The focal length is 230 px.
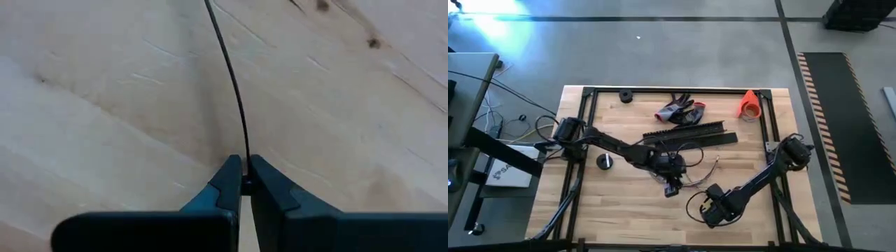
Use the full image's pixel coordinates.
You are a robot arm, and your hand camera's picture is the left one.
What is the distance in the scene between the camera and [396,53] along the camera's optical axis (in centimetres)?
9.0

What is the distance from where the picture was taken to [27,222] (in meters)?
0.12

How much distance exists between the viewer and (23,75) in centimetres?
9.3

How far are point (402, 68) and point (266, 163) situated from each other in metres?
0.07

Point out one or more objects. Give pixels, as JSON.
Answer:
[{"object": "thin black strand", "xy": [236, 90]}]

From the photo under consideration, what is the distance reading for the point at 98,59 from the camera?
9.1cm

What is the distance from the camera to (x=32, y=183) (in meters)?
0.11

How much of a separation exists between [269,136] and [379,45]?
5.7cm

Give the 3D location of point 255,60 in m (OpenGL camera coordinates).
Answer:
(0.013, 0.027, -0.091)

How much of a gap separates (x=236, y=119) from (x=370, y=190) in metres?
0.07

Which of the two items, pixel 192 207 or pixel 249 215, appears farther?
pixel 249 215

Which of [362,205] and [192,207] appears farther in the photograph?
[362,205]

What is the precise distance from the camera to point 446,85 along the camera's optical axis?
3.71 inches

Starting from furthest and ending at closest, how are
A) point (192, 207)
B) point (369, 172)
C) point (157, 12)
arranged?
point (369, 172) → point (157, 12) → point (192, 207)

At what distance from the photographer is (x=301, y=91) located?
9.5 centimetres

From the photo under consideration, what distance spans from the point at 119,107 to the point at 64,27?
0.119ft

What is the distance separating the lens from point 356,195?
4.33 inches

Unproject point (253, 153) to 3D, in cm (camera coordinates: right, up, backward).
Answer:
(1.3, -1.2, -10.3)
